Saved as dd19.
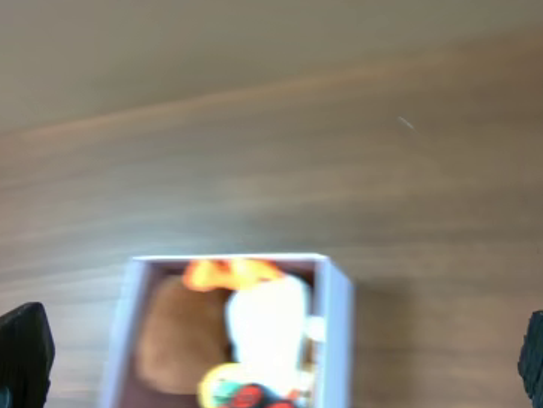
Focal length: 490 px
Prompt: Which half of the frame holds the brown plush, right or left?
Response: Left

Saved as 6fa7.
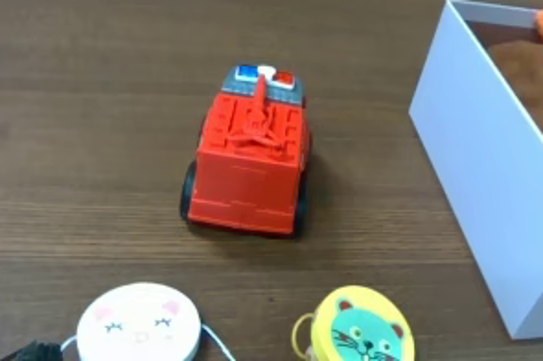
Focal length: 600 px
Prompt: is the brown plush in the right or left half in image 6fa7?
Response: Right

